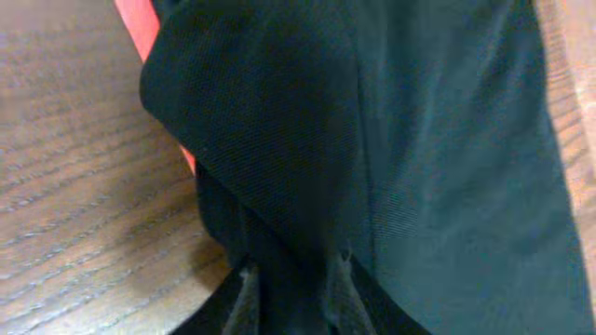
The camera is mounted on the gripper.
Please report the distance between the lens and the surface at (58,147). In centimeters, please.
Around 10.7 centimeters.

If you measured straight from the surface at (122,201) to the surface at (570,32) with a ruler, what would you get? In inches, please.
Around 13.5 inches.

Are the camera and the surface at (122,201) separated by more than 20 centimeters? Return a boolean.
False

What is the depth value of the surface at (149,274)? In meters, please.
Around 0.116 meters.

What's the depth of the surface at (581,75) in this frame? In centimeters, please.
Around 24.8 centimeters.

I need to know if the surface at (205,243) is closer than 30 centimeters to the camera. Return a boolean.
True

